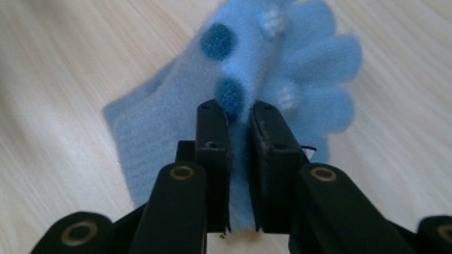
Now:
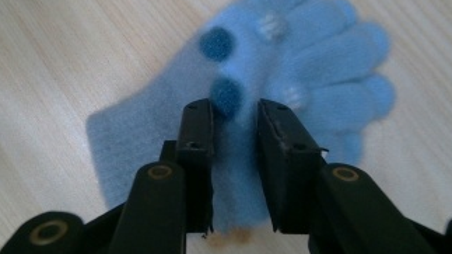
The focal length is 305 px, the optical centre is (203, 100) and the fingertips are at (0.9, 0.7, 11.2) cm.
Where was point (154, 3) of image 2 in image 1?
[151, 23]
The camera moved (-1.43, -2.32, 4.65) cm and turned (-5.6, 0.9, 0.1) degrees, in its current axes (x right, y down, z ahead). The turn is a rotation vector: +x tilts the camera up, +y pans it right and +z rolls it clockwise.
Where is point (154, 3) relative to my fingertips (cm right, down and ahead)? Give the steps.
Match in image 1: (151, 23)
Lens distortion: small
Without the rotation = (151, 23) rotated by (5.6, -0.9, -0.1) degrees = (144, -10)
Shift in y = -10 - 3 = -13 px
Pixels from centre = -10 - 100 = -110 px
Depth = (focal length * move down - pixels from centre * move ahead) / shift = (305 * (-2.32) - (-110) * 4.65) / (-13) = (-707.6 - (-511.5)) / (-13) = -196.1 / (-13) = 15.1 cm
Right of the camera = (x - centre x) * depth / focal length = (154 - 203) * 15.1 / 305 = -2.4 cm
Down from the camera = (y - centre y) * depth / focal length = (3 - 100) * 15.1 / 305 = -4.8 cm
From the fingertips = (right, down, depth) - fingertips = (-2.4, -4.8, 15.1) - (0.9, 0.7, 11.2) = (-3.3, -5.5, 3.9) cm
Would the fingertips close on that exact spot? no
